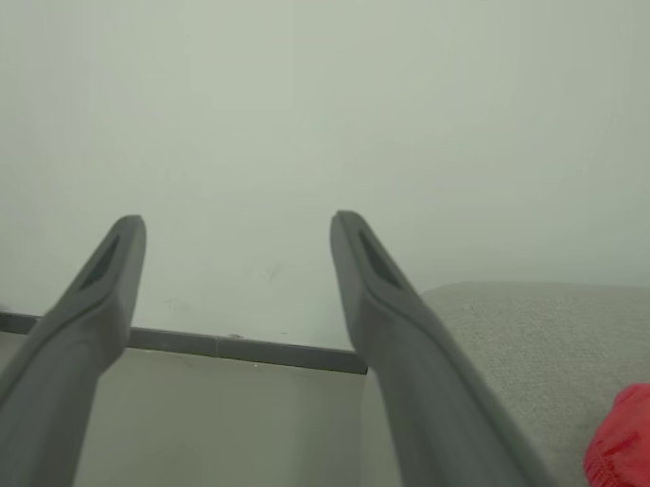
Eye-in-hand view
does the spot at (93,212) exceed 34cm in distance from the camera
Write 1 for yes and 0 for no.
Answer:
1
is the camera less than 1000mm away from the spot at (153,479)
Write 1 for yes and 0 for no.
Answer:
1
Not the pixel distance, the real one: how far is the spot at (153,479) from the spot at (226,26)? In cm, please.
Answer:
approximately 66.9cm
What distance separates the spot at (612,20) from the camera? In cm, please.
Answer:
approximately 61.8cm
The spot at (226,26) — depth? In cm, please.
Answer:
approximately 63.5cm
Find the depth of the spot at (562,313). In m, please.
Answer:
approximately 0.466m
